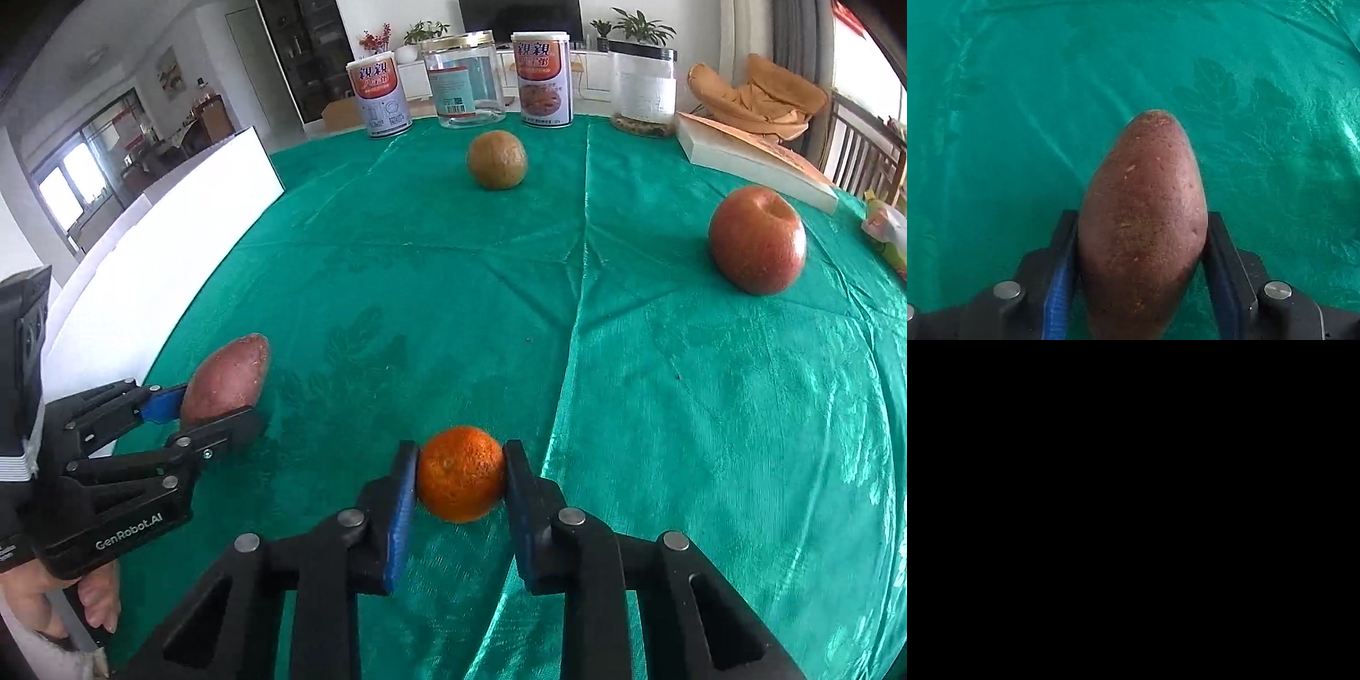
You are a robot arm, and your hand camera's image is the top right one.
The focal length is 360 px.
Measure the width of the sweet potato at [1142, 256] from the image. (in cm) No need to be exact. Say it as you would aloud.

four centimetres

If you stretched a string from the green patterned cloth at [1085, 33] straight to the sweet potato at [1142, 256], how long would it be in cm? No need to be exact. Say it as you would aloud.

fourteen centimetres

Give the depth of the green patterned cloth at [1085, 33] relative to the camera. (in cm) No need to be exact. Say it as you would aloud.

nineteen centimetres

